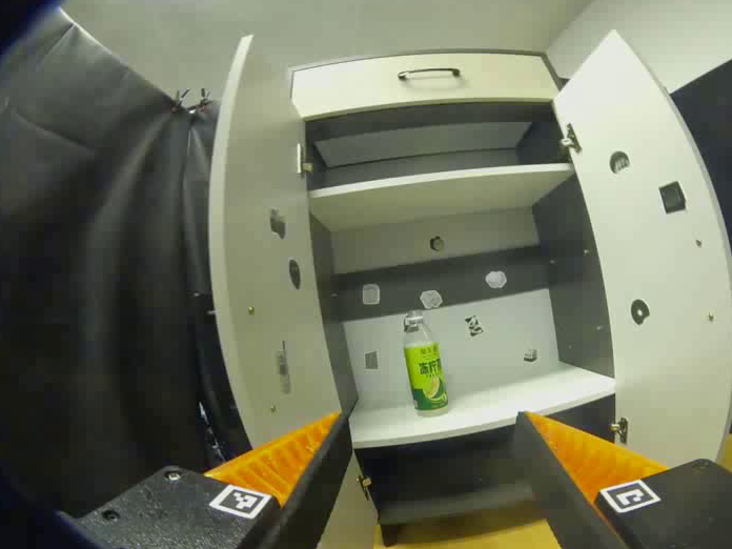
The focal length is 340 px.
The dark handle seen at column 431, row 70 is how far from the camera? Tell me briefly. About 48.2 centimetres from the camera.
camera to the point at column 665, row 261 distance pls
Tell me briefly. Roughly 28.1 centimetres.
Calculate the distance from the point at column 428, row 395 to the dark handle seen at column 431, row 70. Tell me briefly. 64.0 centimetres or so.
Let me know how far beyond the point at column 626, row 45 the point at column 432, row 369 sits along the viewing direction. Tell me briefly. By about 29.5 centimetres.
